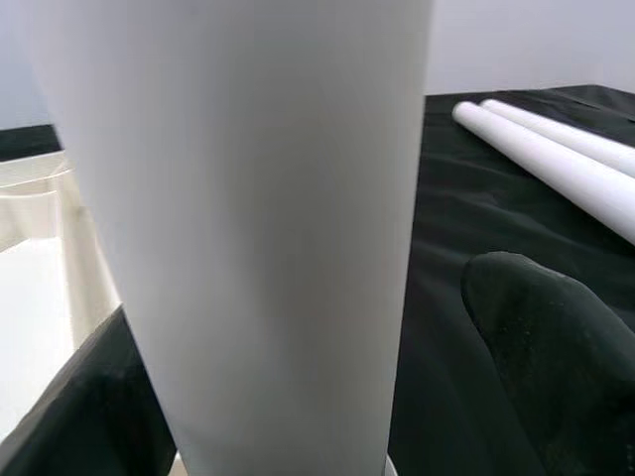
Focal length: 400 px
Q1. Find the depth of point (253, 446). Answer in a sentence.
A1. It's about 2.5 in away.

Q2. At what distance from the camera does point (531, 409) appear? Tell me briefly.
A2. Maybe 2.8 in.

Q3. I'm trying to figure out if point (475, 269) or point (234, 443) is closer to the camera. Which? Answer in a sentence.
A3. I'd say point (234, 443).

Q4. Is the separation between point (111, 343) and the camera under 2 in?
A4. No

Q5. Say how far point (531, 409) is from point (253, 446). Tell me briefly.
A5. About 2.0 in.

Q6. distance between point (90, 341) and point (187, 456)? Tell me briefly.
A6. About 1.0 in apart.

